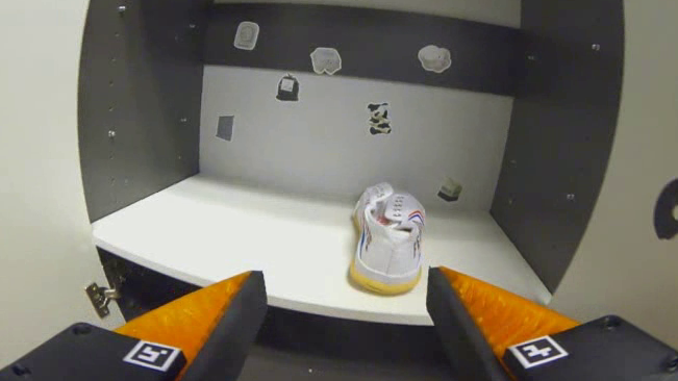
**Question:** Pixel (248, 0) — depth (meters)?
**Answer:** 0.435 meters.

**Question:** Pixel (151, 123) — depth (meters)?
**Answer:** 0.390 meters.

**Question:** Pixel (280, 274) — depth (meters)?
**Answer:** 0.304 meters.

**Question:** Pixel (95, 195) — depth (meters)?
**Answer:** 0.306 meters.

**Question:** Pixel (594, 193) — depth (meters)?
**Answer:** 0.218 meters.

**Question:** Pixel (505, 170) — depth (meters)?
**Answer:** 0.449 meters.

